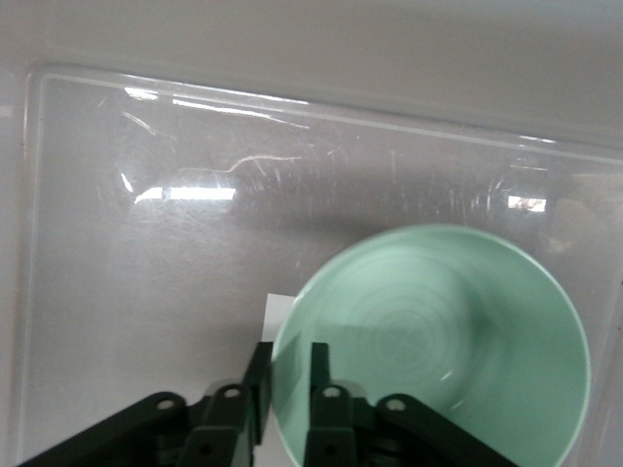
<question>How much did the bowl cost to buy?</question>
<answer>I can't tell its price from a photo.</answer>
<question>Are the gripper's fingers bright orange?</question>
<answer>No, they're black.</answer>
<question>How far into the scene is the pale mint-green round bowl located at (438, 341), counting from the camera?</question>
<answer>Approximately 18.6 cm.</answer>
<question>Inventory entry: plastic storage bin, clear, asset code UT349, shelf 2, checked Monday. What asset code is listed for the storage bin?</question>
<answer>The listed asset code is UT349.</answer>
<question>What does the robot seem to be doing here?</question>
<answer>Gripping a bowl by its rim, to pick it up or put it down.</answer>
